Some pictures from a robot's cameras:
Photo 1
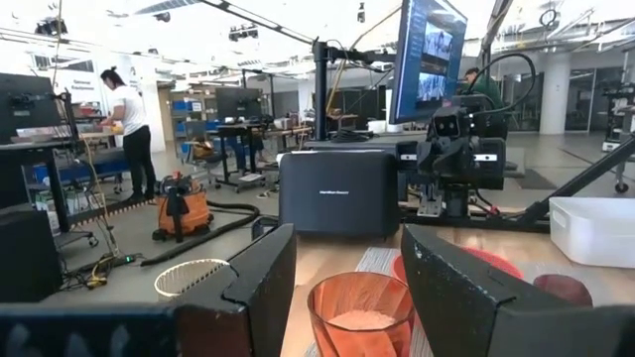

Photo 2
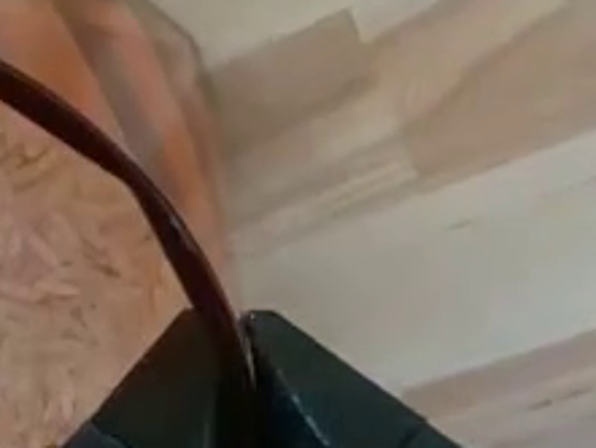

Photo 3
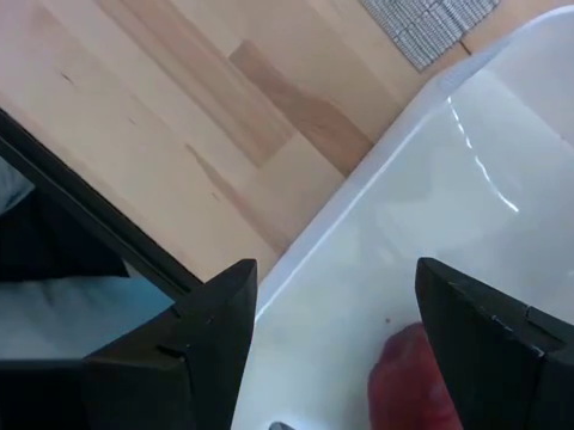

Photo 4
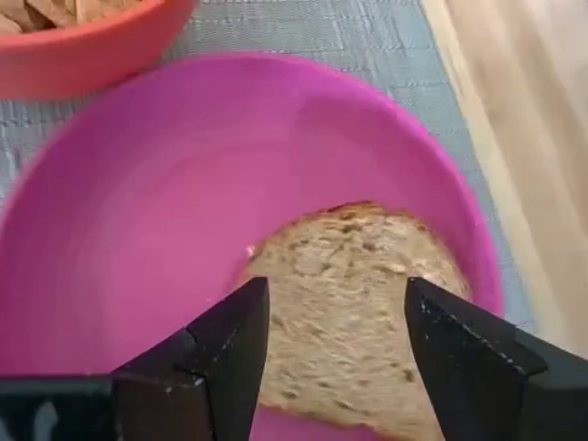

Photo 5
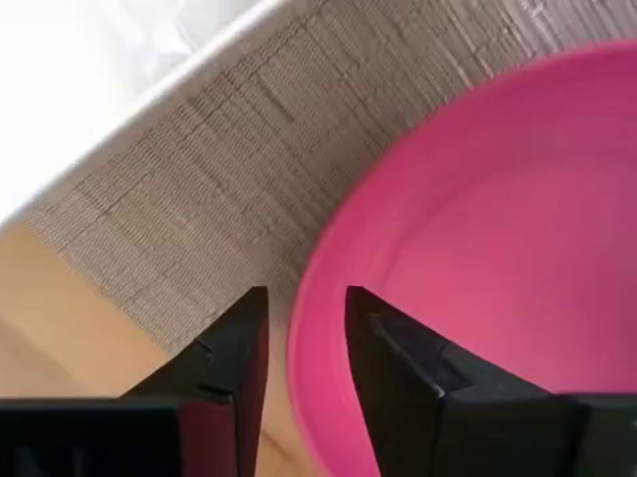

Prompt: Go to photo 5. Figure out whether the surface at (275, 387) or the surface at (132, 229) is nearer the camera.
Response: the surface at (132, 229)

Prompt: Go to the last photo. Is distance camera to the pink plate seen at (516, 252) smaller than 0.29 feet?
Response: no

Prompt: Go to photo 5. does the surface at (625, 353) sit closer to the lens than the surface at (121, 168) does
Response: no

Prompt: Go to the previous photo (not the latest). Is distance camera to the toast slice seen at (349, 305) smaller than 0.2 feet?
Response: no

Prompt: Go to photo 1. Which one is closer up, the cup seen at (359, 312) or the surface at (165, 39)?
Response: the cup seen at (359, 312)

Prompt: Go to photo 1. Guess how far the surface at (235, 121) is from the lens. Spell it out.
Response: fifteen feet

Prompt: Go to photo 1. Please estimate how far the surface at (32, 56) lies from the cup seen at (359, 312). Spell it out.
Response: twenty feet

